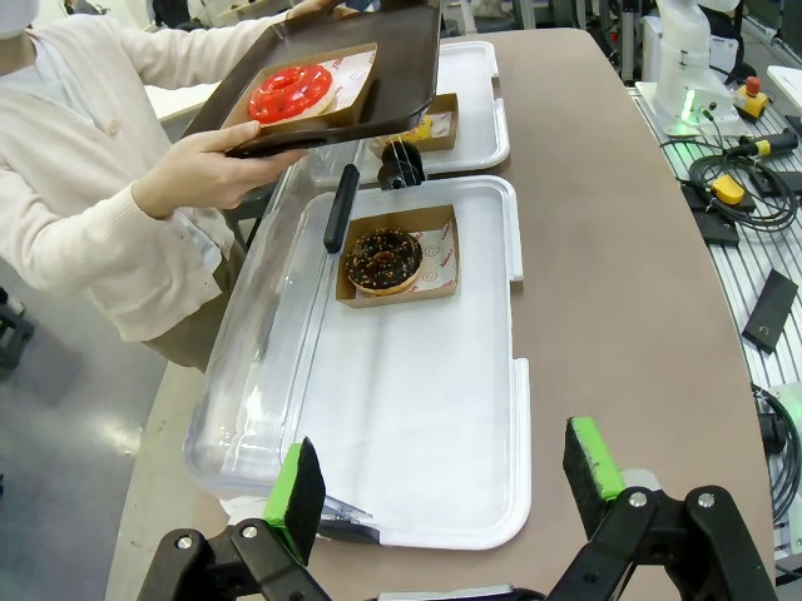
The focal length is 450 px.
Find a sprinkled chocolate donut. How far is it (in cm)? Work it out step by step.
Pixel: (382, 263)
Opposite edges: (346, 261), (421, 261)
Span in the image = 421 - 346 = 75 px
True span ~ 9.2 cm
Depth = focal length * true span / span in the image = 450 * 9.2 / 75 = 55.2 cm
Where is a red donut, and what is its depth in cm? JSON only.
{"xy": [296, 93], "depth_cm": 38.8}
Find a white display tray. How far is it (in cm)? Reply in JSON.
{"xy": [466, 71], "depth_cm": 80.6}
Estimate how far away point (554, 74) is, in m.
0.762
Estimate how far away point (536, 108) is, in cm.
70.1
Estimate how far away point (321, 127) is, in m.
0.377
